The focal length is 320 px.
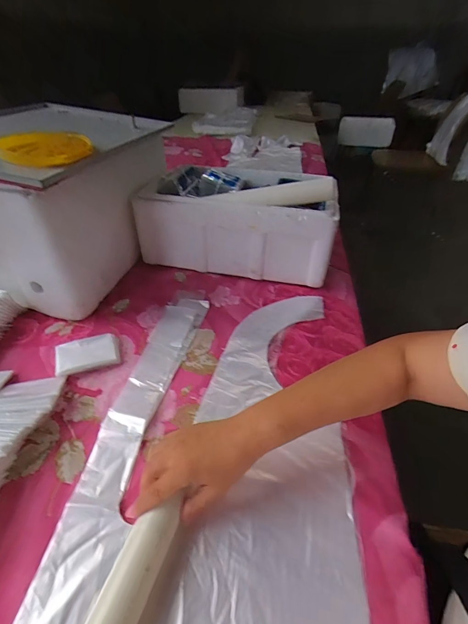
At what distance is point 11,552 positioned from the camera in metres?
0.314

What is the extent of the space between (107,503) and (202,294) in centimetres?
37.0

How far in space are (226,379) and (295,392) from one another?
5.95 inches

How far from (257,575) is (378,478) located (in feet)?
0.556

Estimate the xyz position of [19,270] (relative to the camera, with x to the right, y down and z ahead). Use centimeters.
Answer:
(-34.1, -6.7, 50.5)

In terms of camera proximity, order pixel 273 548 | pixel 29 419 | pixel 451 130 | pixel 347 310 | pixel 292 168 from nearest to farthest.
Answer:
pixel 273 548, pixel 29 419, pixel 347 310, pixel 292 168, pixel 451 130

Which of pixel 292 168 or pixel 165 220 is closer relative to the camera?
pixel 165 220

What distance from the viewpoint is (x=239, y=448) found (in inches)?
12.29

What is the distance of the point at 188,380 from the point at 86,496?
0.185 metres

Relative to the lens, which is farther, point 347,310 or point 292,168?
point 292,168

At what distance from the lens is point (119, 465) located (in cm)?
37.6

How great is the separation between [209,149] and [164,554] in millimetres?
1482

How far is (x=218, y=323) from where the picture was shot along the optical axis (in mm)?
564

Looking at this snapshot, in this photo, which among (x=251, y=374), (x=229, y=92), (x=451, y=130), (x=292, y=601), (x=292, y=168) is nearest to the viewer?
(x=292, y=601)

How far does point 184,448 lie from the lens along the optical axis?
31.5cm

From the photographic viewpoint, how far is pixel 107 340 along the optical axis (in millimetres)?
510

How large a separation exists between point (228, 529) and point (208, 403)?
0.491ft

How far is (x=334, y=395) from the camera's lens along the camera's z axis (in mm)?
329

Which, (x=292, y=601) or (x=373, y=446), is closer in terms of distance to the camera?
(x=292, y=601)

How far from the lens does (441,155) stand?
216.0 centimetres

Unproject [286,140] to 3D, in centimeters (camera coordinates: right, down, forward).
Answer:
(25.9, -83.7, 155.0)

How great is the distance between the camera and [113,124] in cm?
67.8

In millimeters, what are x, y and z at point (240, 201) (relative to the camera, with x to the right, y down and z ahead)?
(12, -199, 573)
